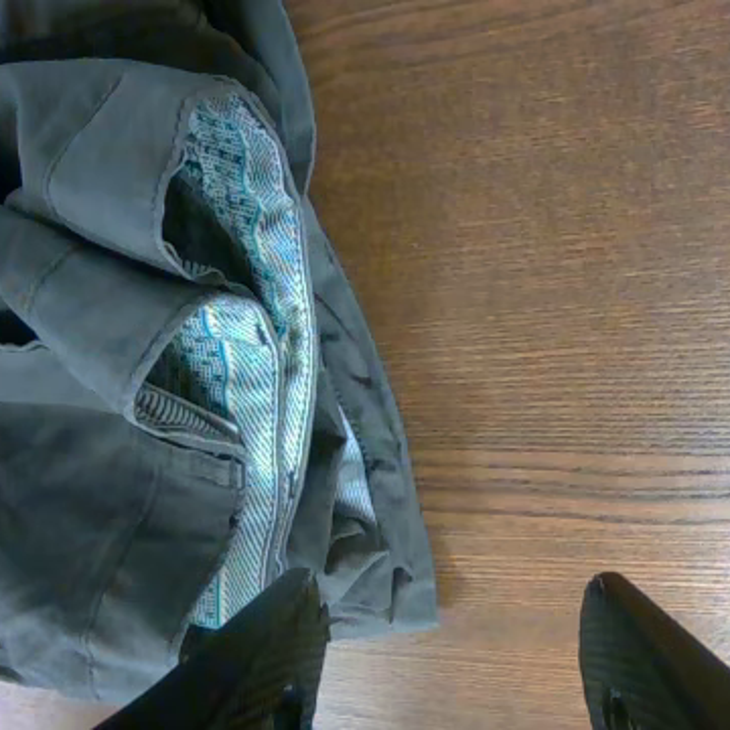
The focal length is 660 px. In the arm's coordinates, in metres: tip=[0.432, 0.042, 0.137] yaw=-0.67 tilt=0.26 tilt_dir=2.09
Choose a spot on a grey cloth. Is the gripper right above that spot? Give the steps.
Grey cloth: at (47, 493)
Spot straight below the gripper: (555, 331)
Offset right in the picture ≈ -0.179 m
Offset up in the picture ≈ -0.062 m
Picture right, in the arm's axes = (cos(yaw), sin(yaw)) = (cos(-0.67), sin(-0.67)) = (0.784, -0.621)
Picture up, in the arm's axes = (-sin(yaw), cos(yaw)) = (0.621, 0.784)
Move = offset right * picture right + offset up * picture up = -0.179 * (0.784, -0.621) + (-0.062) * (0.621, 0.784) = (-0.179, 0.063) m
Goal = tip + move = (0.432, 0.042) + (-0.179, 0.063) = (0.253, 0.105) m
Distance to move = sqrt((-0.179)^2 + 0.063^2) = 0.190 m
Lined up (within 0.02 m)? 0.190 >= 0.02, so no
